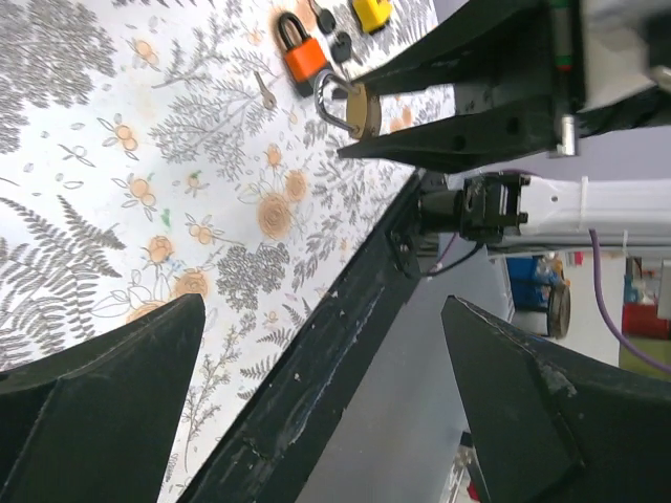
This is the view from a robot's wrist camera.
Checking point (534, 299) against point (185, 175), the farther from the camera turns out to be point (534, 299).
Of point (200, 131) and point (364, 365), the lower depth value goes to point (200, 131).
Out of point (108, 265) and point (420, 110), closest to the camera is point (108, 265).
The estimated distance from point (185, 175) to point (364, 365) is 31.4 cm.
